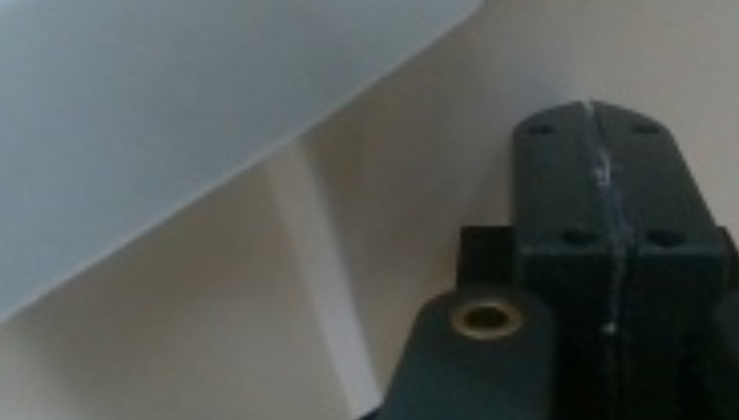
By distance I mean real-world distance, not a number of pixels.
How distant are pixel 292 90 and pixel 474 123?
32mm

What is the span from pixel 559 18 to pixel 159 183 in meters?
0.051

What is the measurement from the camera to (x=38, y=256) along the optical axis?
0.184ft

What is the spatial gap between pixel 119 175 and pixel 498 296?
3.2cm

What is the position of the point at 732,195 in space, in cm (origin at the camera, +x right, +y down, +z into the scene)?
(7.5, -0.3, 17.2)

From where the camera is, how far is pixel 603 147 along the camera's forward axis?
9.0cm

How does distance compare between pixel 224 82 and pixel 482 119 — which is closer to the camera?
pixel 224 82

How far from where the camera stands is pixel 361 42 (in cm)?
6.5

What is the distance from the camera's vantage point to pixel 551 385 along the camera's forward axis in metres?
0.064

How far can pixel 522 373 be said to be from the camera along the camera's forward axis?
0.065m

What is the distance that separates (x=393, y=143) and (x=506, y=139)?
0.67 inches

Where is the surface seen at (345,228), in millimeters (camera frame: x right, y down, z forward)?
(-2, 2, 83)

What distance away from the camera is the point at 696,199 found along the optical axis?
0.079 metres

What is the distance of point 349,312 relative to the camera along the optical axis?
0.088m

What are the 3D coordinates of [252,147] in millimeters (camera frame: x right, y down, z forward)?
(-8, -4, 62)

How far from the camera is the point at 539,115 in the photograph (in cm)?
9.7

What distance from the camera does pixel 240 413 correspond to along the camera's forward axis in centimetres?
8.7

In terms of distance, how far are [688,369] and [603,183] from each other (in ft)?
0.064

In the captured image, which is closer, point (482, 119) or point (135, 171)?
point (135, 171)
